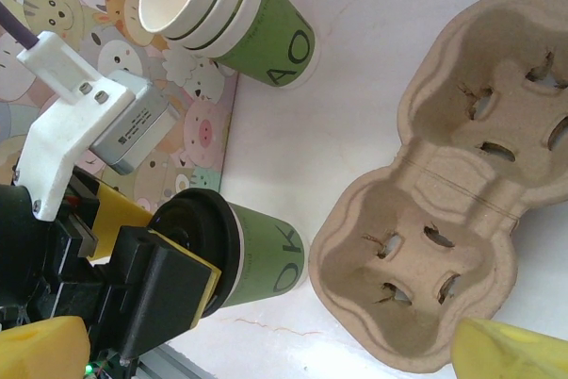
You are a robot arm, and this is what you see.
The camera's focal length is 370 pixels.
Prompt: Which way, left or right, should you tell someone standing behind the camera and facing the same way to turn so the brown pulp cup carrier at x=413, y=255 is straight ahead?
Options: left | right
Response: right

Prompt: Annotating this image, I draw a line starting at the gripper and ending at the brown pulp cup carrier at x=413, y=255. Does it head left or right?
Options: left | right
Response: right

